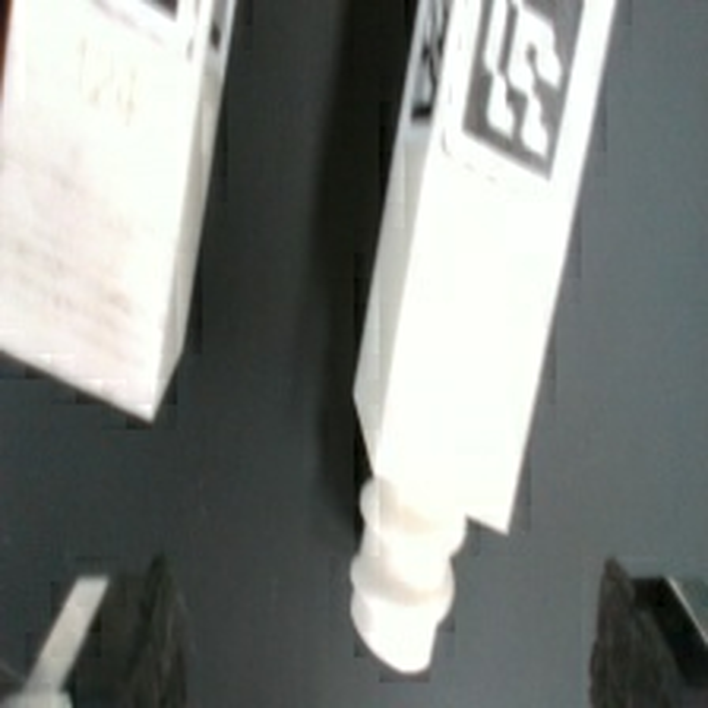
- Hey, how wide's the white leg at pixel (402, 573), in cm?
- 2.3 cm
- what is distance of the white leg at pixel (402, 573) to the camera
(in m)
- 0.112 m
